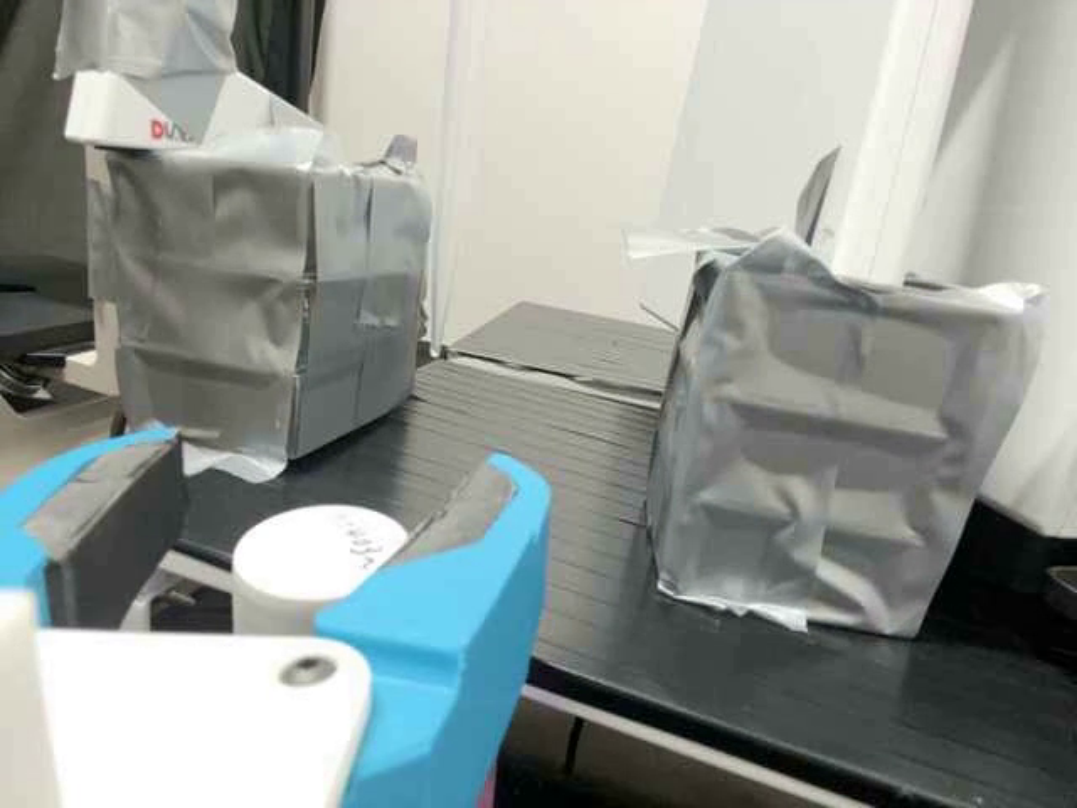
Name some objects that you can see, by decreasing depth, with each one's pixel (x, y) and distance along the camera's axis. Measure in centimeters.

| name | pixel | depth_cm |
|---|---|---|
| gray taped box | [265, 287] | 27.4 |
| gray taped box | [132, 37] | 26.1 |
| gray taped box | [825, 445] | 22.9 |

